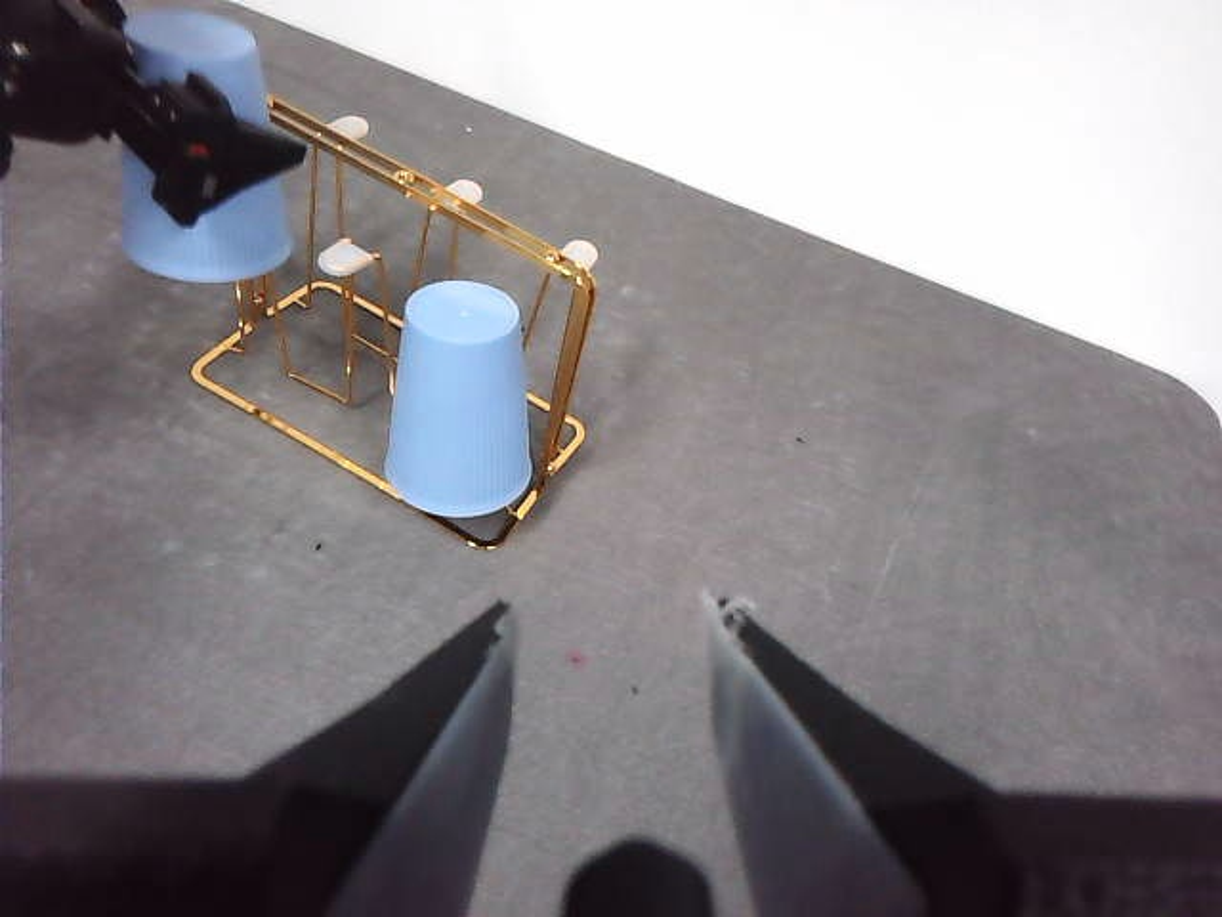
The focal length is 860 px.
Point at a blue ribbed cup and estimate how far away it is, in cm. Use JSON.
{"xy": [461, 438], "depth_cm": 44.0}
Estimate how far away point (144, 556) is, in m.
0.46
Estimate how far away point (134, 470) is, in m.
0.49
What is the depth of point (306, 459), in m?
0.52
